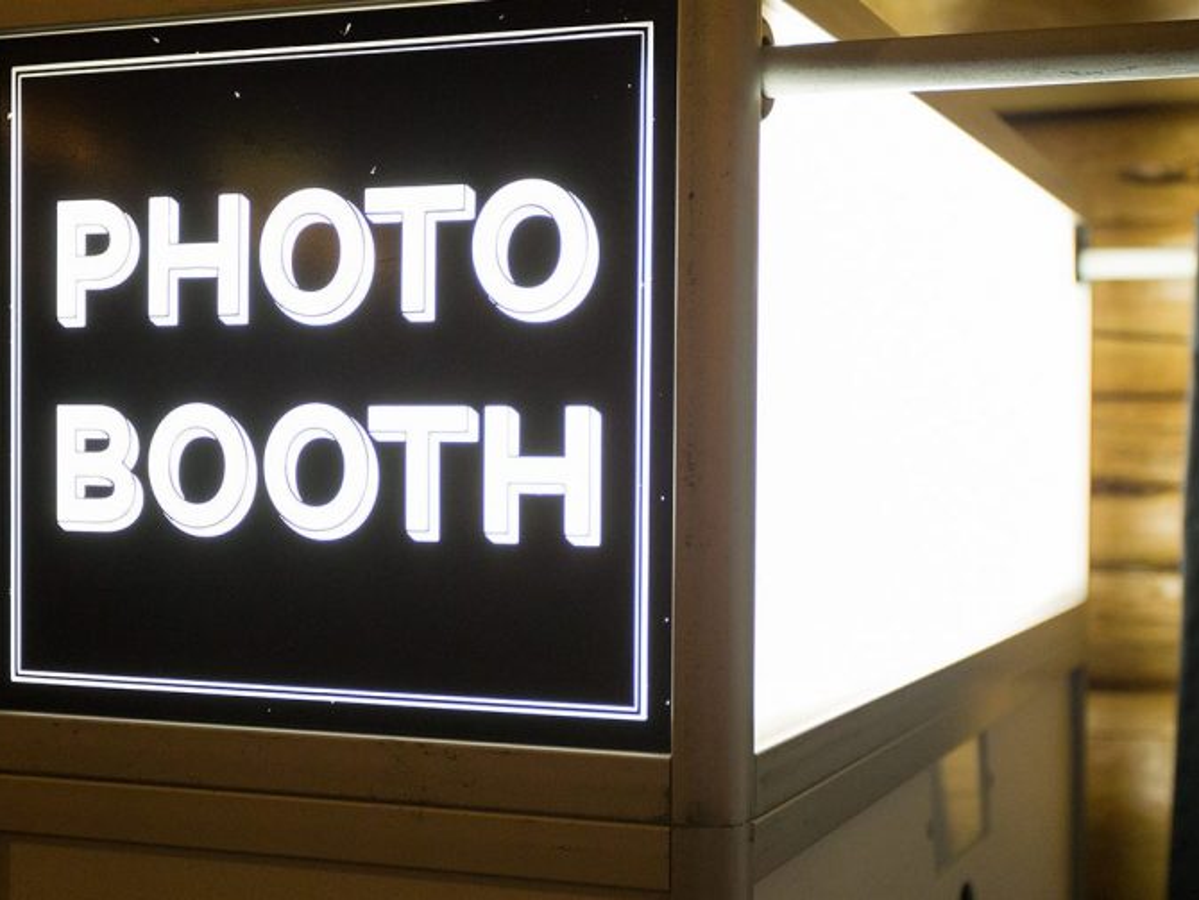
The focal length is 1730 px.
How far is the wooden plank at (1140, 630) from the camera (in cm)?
300.0
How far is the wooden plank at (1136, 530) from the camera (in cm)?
299.8
